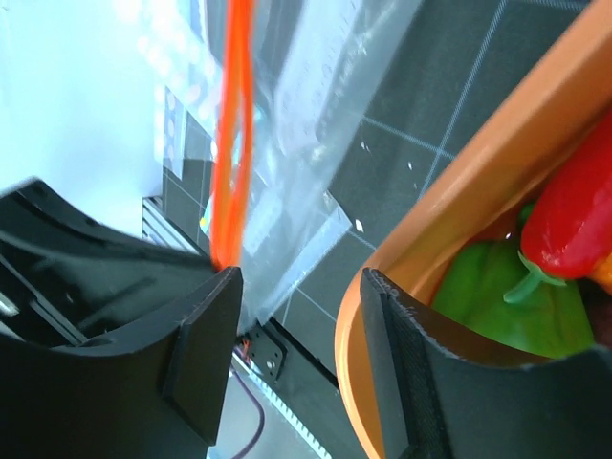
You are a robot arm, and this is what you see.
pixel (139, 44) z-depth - 21.5 in
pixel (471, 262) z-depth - 7.7 in
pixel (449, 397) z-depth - 2.3 in
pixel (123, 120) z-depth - 23.8 in
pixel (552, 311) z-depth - 6.5 in
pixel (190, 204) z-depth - 23.0 in
